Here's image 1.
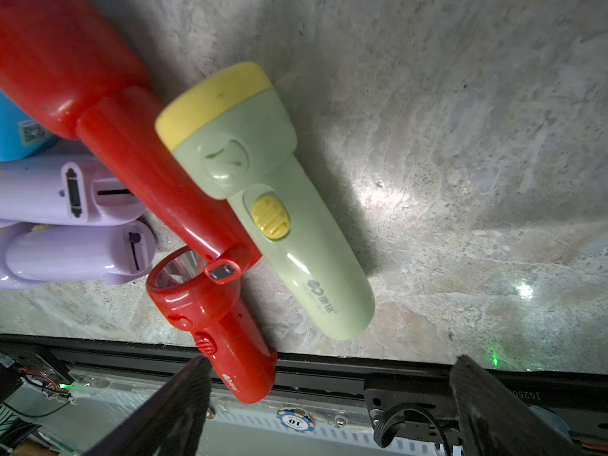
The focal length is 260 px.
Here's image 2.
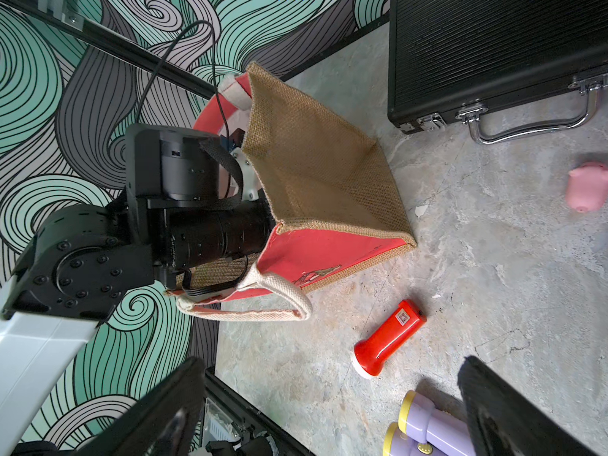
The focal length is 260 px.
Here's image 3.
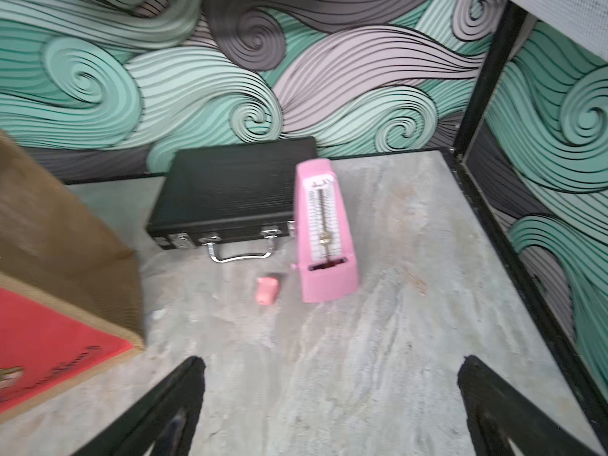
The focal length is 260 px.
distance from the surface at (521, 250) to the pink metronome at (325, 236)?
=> 36.7 centimetres
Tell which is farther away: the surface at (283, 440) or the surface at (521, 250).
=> The surface at (521, 250).
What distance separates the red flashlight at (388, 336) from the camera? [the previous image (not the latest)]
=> The red flashlight at (388, 336) sits about 33.8 centimetres away.
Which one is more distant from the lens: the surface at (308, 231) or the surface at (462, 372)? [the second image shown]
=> The surface at (308, 231) lies farther out.
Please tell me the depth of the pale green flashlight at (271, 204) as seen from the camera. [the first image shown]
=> It's roughly 9.9 centimetres from the lens.
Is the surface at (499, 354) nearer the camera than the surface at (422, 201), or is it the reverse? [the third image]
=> Pretty sure it's the surface at (499, 354).
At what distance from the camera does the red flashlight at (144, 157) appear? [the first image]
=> It's about 11.3 centimetres away.
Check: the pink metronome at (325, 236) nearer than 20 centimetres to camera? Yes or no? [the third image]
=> no
